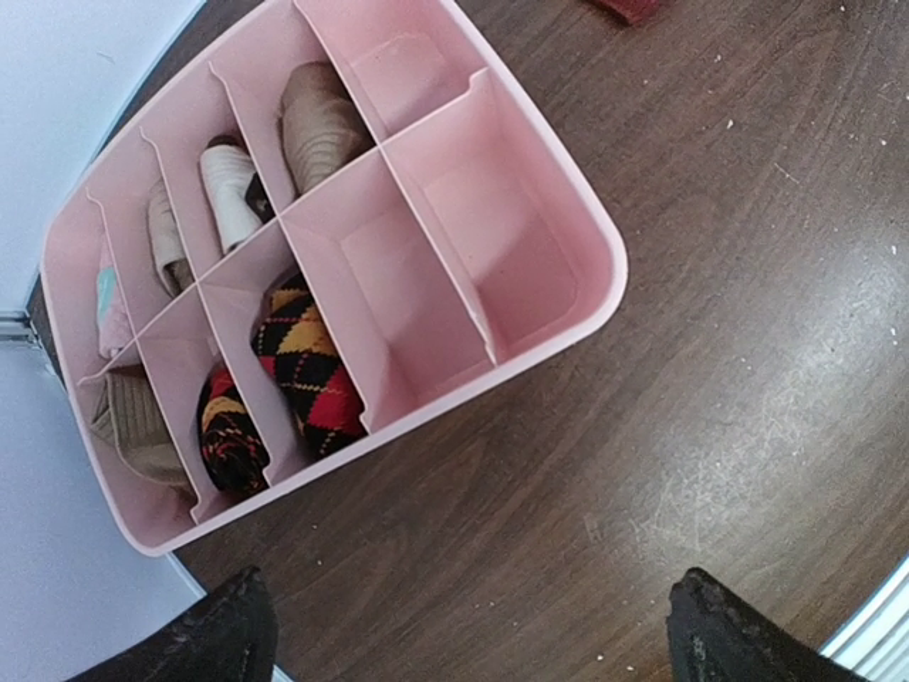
Prompt: A pointer held at the tan ribbed roll at (129, 428) should indicate the brown roll at (320, 127). Which way in the image does it aim horizontally, right or left?
Response: right

Prompt: Someone faces the lens and wants the tan ribbed roll at (129, 428). Starting from the brown roll at (320, 127), which way should they reach, their left or right?
Response: right

